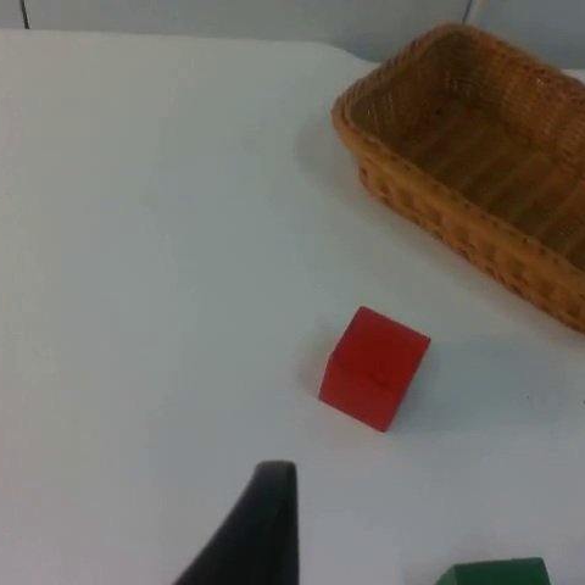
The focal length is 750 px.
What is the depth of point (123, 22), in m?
0.668
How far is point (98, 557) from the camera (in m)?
0.410
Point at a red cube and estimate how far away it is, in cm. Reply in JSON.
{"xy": [375, 358], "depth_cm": 45.1}
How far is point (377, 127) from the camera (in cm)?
60.1
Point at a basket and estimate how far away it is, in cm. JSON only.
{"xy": [564, 194], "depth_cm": 61.8}
